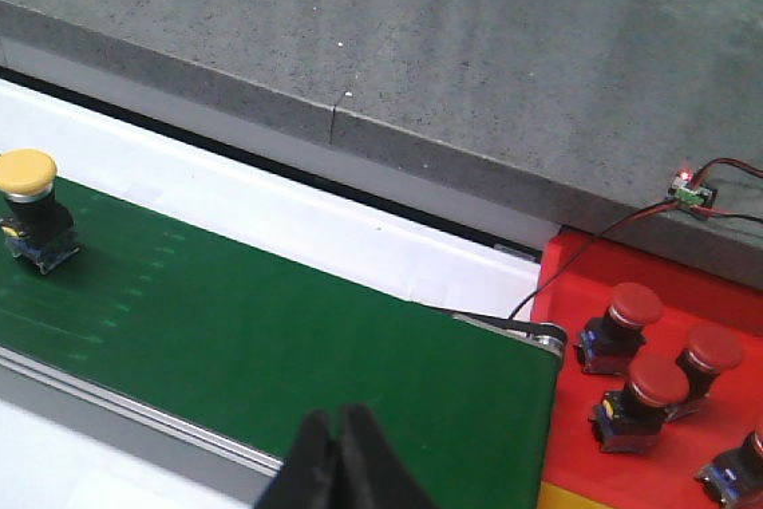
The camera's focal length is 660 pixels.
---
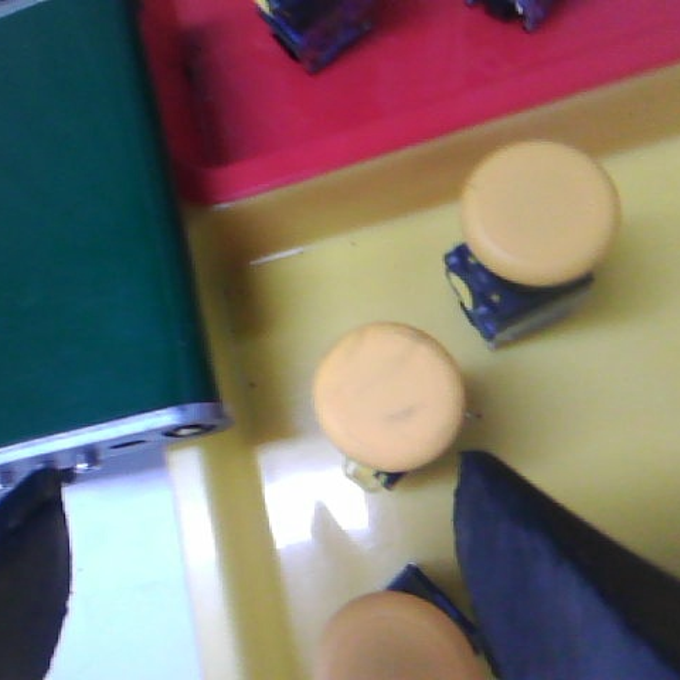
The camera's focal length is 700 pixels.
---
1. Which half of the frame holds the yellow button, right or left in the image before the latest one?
left
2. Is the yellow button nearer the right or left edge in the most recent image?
right
